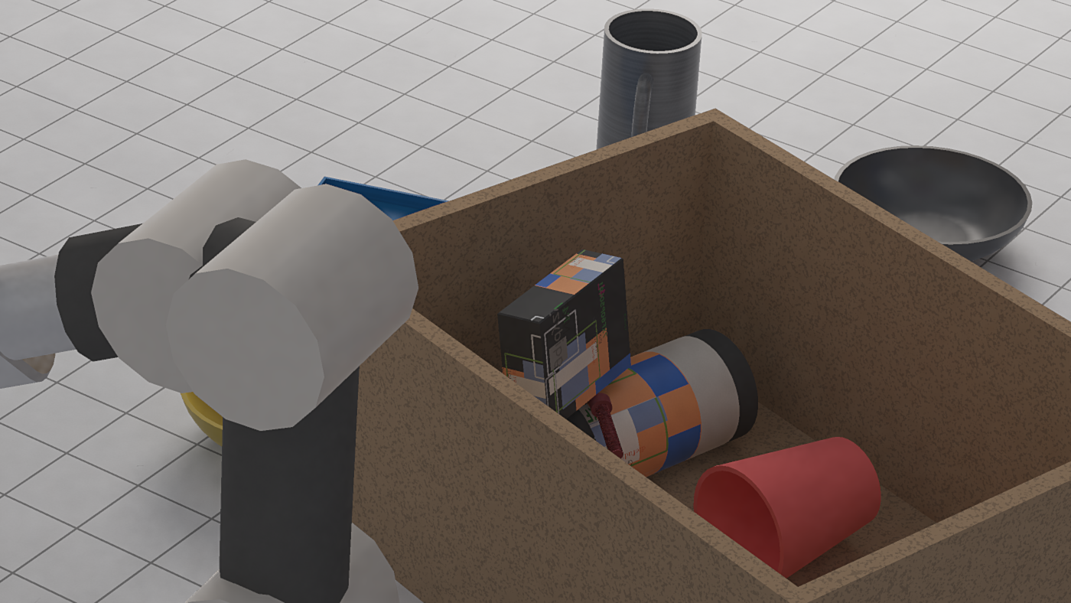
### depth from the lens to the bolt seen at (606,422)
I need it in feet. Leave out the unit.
6.3

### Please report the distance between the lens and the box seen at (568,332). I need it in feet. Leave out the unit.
6.2

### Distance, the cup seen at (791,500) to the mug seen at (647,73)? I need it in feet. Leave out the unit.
1.5

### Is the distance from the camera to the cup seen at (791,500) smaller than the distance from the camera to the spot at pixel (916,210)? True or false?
True.

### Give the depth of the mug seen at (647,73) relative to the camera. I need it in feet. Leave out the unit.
7.4

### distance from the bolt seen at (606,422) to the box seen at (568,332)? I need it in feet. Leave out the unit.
0.2

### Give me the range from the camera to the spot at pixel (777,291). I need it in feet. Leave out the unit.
6.6

